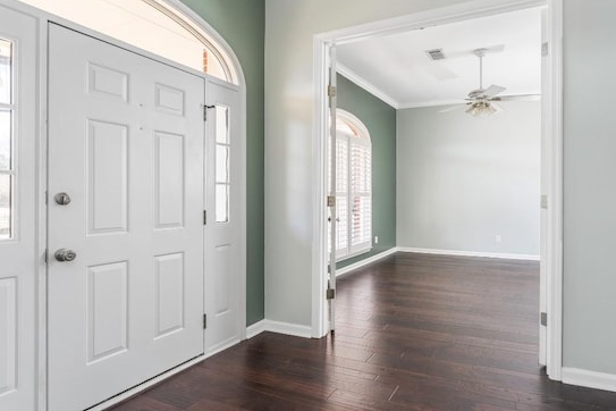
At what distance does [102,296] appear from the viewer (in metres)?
2.27

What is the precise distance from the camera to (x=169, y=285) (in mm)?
2709

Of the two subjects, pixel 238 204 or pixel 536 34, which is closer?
pixel 238 204

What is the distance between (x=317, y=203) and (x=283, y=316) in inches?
40.9

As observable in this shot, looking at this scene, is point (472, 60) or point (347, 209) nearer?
point (472, 60)

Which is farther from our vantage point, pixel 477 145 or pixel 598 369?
pixel 477 145

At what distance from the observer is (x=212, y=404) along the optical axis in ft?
7.63

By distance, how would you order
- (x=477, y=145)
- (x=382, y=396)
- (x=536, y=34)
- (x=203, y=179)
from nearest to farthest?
1. (x=382, y=396)
2. (x=203, y=179)
3. (x=536, y=34)
4. (x=477, y=145)

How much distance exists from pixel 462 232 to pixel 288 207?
18.1ft

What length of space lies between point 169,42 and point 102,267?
1.62 meters

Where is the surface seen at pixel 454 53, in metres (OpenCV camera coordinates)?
(1.87, -1.94, 5.18)

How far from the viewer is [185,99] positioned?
277 cm

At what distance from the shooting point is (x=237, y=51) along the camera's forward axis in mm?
3262

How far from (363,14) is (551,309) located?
8.25ft

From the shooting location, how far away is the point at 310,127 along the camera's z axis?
3397mm

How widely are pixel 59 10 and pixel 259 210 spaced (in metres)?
1.99

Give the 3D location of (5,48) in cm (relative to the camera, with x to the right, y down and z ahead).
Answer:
(-140, -72, 182)

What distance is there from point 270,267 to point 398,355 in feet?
4.22

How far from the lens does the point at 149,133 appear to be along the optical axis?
2.51 meters

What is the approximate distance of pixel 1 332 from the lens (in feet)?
6.01

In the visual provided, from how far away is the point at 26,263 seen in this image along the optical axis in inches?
75.2

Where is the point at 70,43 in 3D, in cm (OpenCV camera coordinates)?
(-123, -84, 206)

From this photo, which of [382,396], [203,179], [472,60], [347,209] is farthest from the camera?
[347,209]
